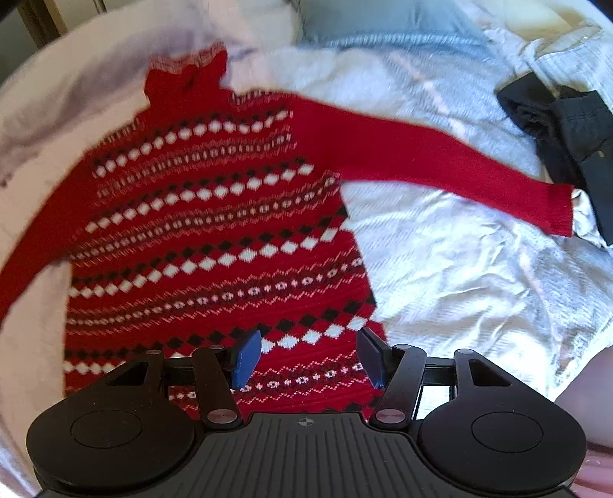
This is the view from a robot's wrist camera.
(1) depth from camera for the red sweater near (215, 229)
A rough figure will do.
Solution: around 32 cm
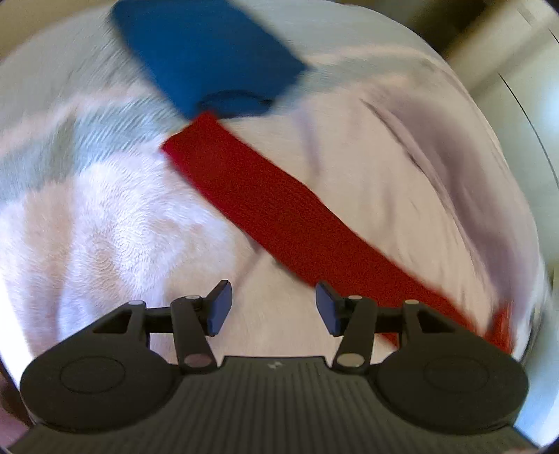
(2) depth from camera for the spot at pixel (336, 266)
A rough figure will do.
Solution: around 30 cm
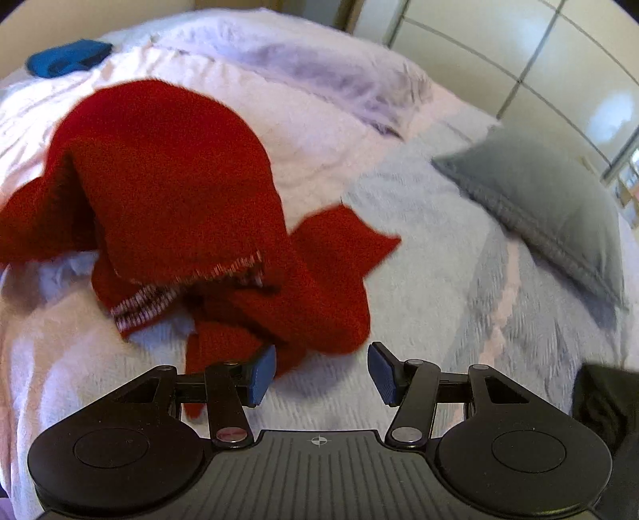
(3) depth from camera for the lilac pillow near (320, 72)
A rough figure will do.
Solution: around 55 cm
